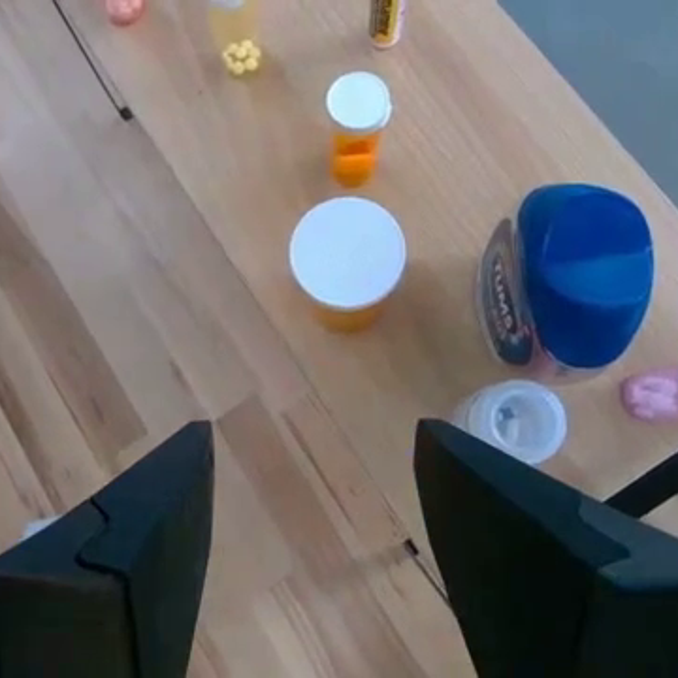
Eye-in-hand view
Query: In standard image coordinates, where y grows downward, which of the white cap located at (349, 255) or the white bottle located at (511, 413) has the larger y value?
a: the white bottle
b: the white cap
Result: a
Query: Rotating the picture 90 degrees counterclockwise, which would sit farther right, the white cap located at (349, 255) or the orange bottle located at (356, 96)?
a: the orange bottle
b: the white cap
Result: b
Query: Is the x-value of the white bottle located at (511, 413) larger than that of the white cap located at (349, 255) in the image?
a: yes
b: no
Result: a
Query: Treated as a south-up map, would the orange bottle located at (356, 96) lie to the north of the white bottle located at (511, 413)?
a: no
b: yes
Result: a
